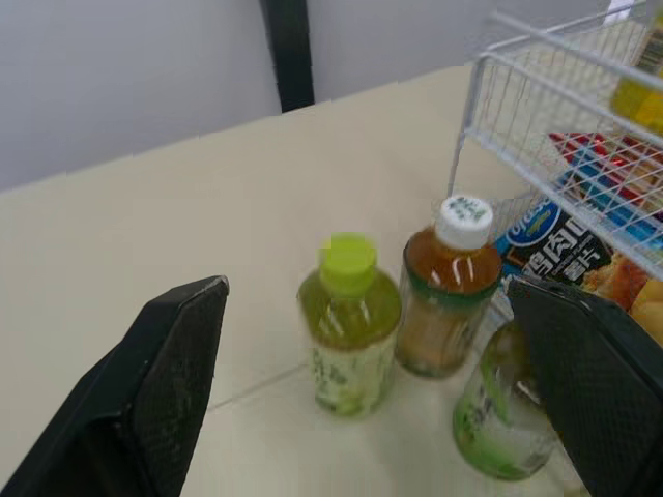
Prompt: Does the white cap seen at 463,222 measure wider than 0.01m across?
Response: Yes

Prompt: Teleop here, how wide is the lime cap seen at 348,256 so I can set the jaws?
Response: 0.027m

Prompt: Tell me the distance from the camera to the white cap seen at 463,222.
Response: 0.217m

